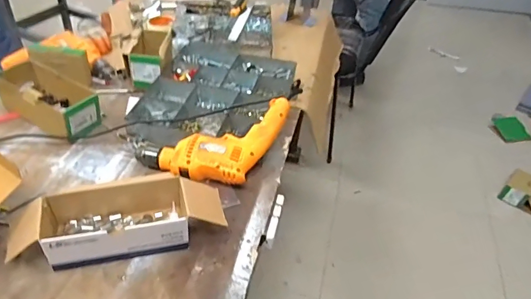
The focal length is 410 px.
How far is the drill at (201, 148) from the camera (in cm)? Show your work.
Opposite edges: (137, 159), (291, 106)
Real size ≈ 31.4 cm
Apparent size = √((291 − 137)² + (159 − 106)²) = 163 px
Distance = focal length × real size / apparent size = 410 × 31.4 / 163 = 79.0 cm
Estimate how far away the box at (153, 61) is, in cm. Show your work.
Opposite edges: (147, 27), (147, 87)
Real size ≈ 15.6 cm
Apparent size = 87 − 27 = 60 px
Distance = focal length × real size / apparent size = 410 × 15.6 / 60 = 106.6 cm
